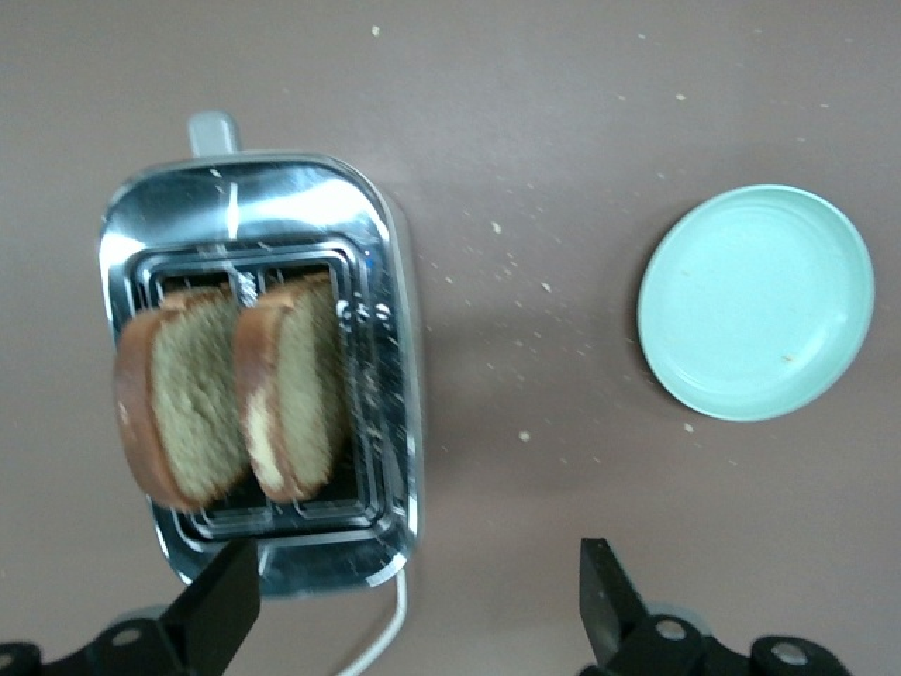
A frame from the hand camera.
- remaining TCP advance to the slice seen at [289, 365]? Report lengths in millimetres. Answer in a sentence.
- Looking down the gripper's axis, the fingertips are behind the slice seen at [289, 365] by 86 mm.
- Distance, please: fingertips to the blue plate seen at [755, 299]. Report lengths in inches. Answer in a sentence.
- Measured from the fingertips, the blue plate seen at [755, 299] is 16.6 in away.
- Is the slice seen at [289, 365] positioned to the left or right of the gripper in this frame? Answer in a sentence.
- Relative to the end effector, the slice seen at [289, 365] falls on the left.
